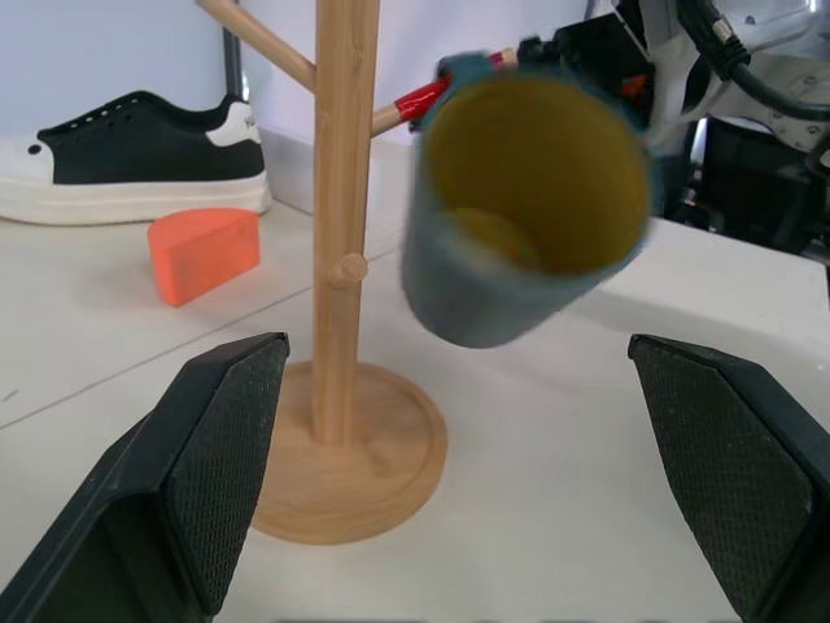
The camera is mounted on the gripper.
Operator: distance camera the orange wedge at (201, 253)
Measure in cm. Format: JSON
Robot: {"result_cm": 38.9}
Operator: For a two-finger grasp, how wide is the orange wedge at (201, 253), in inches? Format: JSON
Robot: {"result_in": 3.6}
